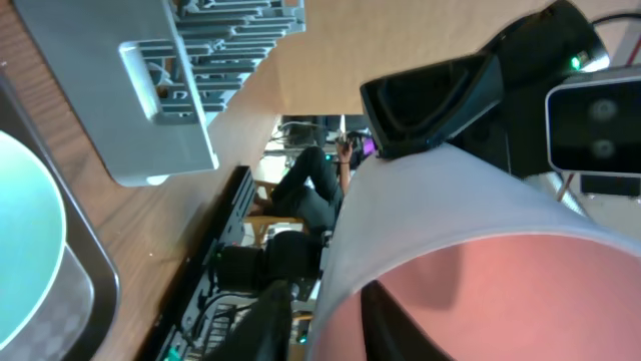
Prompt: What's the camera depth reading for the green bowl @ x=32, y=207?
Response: 18.4 centimetres.

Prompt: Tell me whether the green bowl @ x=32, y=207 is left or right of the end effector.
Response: Left.

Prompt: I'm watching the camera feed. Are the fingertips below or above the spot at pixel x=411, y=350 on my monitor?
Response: Above.

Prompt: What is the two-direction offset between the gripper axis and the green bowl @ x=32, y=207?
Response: Left by 16.6 centimetres, then down by 2.2 centimetres.

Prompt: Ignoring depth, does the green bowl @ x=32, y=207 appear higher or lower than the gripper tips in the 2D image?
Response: Higher.

